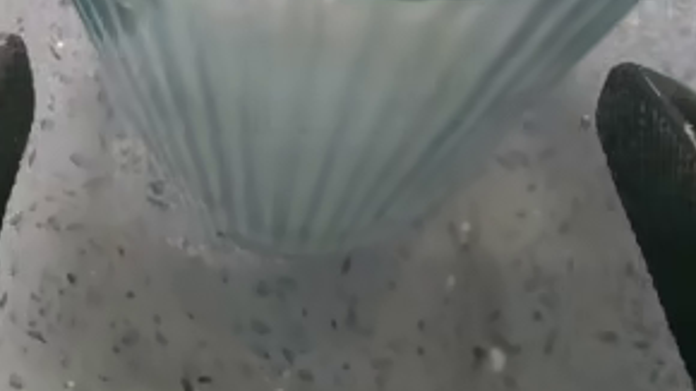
Question: Along the viewing direction, how far away is the point at (471, 233)?
Answer: roughly 0.16 metres

Question: What's the depth of the point at (123, 368) in this frame?
Answer: roughly 0.15 metres

Question: I need to know: is the point at (536, 236) over 0.25 metres from the camera? Return a boolean.
Answer: false

